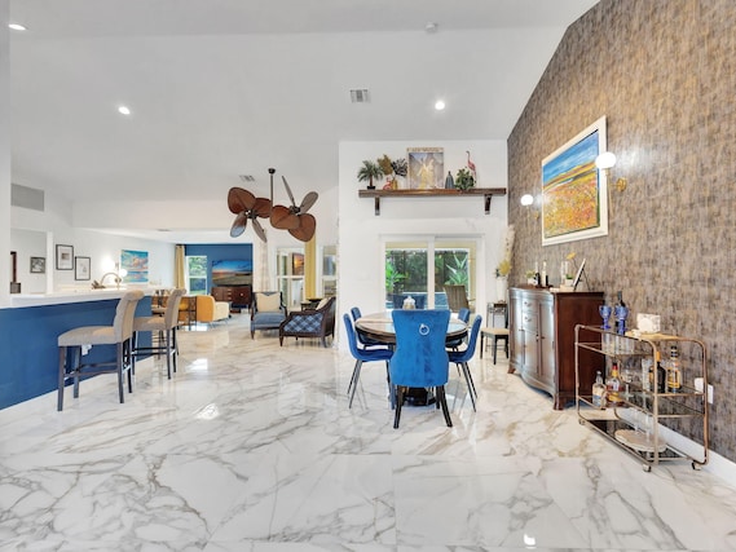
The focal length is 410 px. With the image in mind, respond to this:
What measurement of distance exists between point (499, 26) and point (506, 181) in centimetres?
236

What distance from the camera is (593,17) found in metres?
3.73

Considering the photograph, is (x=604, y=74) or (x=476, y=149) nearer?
(x=604, y=74)

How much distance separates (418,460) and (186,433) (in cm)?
169

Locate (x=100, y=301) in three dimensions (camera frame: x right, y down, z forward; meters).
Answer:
(-2.85, 0.28, 4.44)

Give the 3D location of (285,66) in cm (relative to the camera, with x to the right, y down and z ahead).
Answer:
(-91, -230, 455)

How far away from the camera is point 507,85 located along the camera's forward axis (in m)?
4.90

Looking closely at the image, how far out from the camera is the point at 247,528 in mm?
1888

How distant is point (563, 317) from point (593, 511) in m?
1.83

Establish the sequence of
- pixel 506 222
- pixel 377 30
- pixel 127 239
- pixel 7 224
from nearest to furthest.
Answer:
pixel 7 224
pixel 377 30
pixel 506 222
pixel 127 239

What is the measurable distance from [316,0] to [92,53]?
2623mm

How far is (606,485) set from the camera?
7.40ft

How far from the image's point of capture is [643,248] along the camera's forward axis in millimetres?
3024

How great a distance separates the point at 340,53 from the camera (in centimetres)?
436

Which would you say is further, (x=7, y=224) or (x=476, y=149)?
(x=476, y=149)

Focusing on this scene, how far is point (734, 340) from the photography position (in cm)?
223

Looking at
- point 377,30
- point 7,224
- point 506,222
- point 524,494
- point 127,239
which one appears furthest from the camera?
point 127,239

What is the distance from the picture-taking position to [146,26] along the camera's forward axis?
3826 mm

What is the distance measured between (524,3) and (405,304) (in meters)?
2.93

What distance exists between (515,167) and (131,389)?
531 centimetres

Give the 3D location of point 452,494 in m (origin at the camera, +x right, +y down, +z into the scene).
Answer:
(0.44, 1.15, 2.17)

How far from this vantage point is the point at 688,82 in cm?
253

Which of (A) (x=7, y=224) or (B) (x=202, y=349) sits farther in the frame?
(B) (x=202, y=349)
